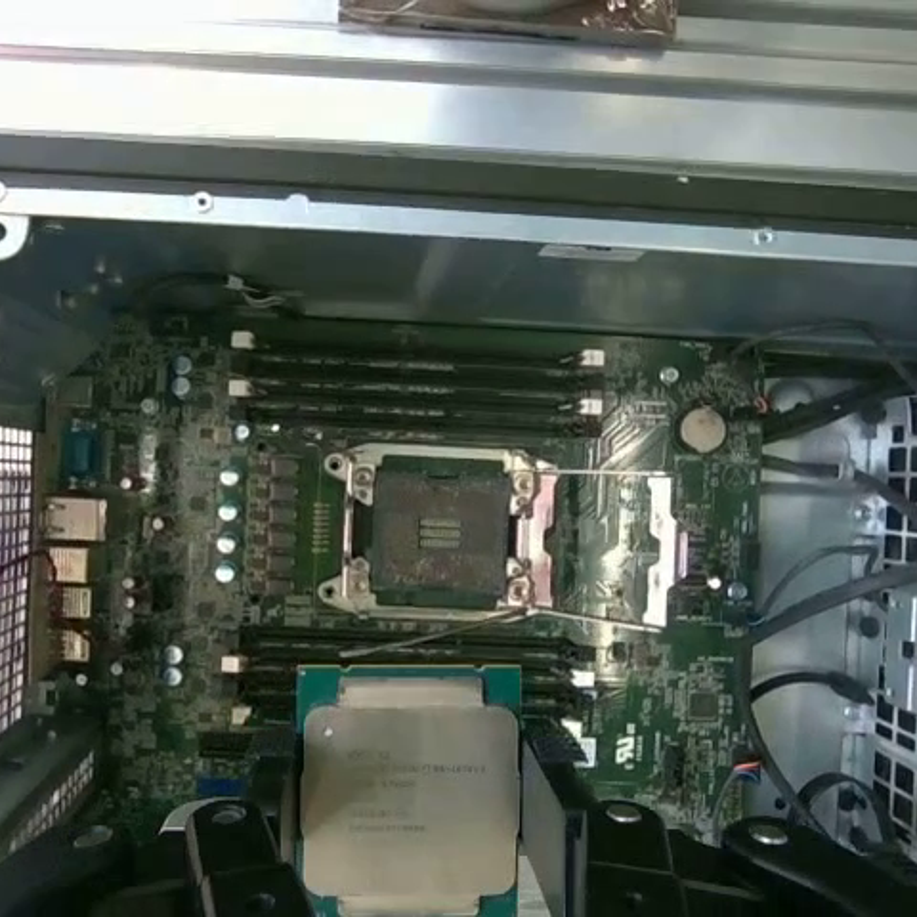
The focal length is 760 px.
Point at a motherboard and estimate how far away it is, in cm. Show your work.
Pixel: (287, 491)
Endpoints: (54, 573), (755, 571)
Span in the image = sqrt((755 - 54)^2 + (573 - 571)^2) = 701 px
Real span ≈ 30.2 cm
Distance = focal length * real span / span in the image = 760 * 30.2 / 701 = 32.7 cm
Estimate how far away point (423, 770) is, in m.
0.145
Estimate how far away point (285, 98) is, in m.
0.355
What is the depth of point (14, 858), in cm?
9.5
